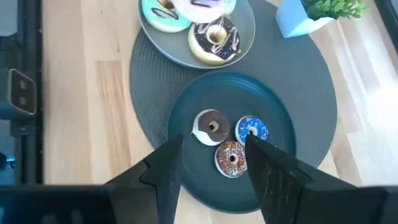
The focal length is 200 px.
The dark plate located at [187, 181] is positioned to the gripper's left.
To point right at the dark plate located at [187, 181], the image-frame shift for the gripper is down.
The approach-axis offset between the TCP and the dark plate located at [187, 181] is 11 cm.
